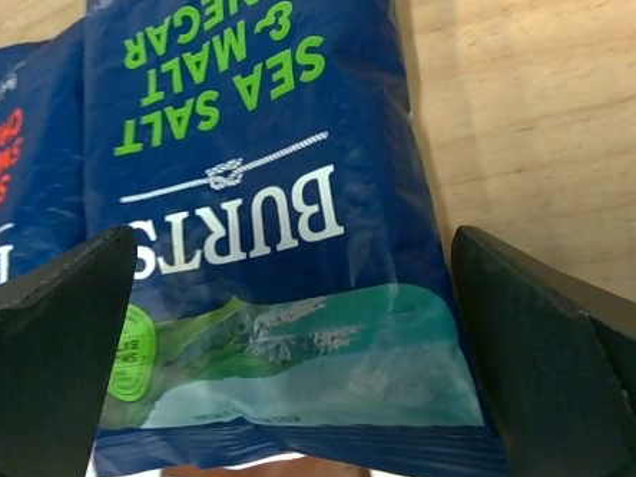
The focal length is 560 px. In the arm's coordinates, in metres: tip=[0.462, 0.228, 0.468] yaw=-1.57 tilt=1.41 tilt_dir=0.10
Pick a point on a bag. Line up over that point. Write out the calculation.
Bag: pixel (290, 325)
Spot straight below the gripper: (291, 239)
Offset right in the image ≈ -0.002 m
Offset up in the image ≈ -0.022 m
Image right, in the arm's axes = (cos(yaw), sin(yaw)) = (cos(-1.57), sin(-1.57)) = (0.001, -1.000)
Image up, in the arm's axes = (-sin(yaw), cos(yaw)) = (1.000, 0.001)
Move = offset right * image right + offset up * image up = -0.002 * (0.001, -1.000) + (-0.022) * (1.000, 0.001) = (-0.022, 0.002) m
Target = tip + move = (0.462, 0.228) + (-0.022, 0.002) = (0.440, 0.230) m
Length of the move = sqrt((-0.022)^2 + 0.002^2) = 0.022 m
Lined up to begin with (within 0.02 m)? 0.022 >= 0.02, so no
